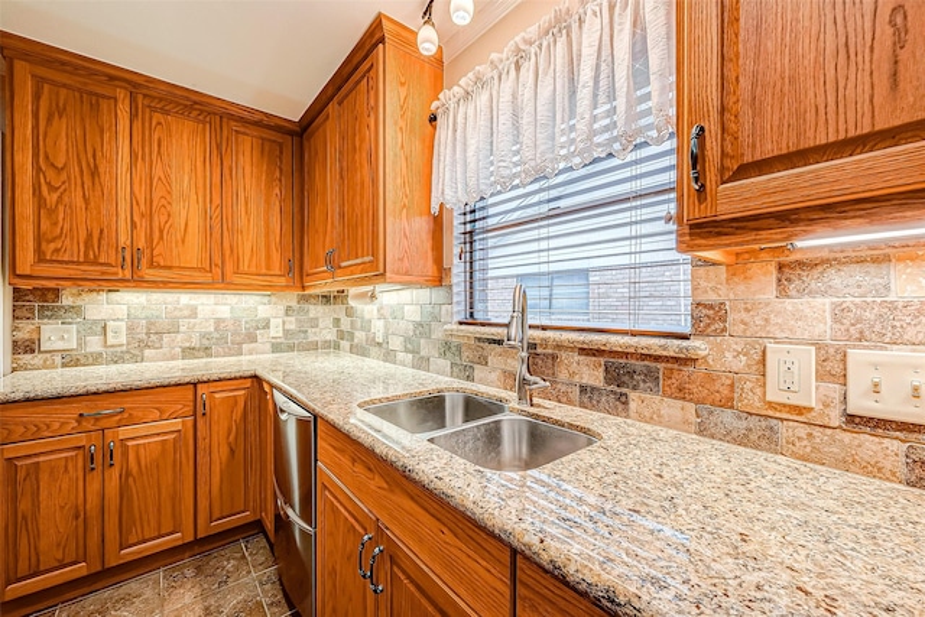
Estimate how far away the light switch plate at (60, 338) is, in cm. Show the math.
Edges: (39, 338), (77, 338)
Actual span: about 18.6 cm
Span in pixels = 77 - 39 = 38 px
Focal length: about 390 px
Depth = focal length * actual span / span in pixels = 390 * 18.6 / 38 = 190.9 cm
